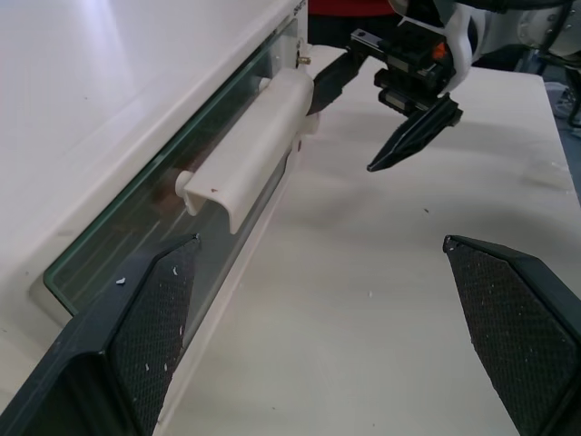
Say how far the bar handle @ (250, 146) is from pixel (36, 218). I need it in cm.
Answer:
~9.7 cm
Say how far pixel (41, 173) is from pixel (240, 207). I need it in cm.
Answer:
~7.9 cm
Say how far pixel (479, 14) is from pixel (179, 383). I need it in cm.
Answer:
~33.5 cm
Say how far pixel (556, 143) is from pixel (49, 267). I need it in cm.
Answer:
~55.3 cm
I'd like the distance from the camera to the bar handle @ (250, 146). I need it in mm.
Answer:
~182 mm
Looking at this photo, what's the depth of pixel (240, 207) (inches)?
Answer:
~6.6 in
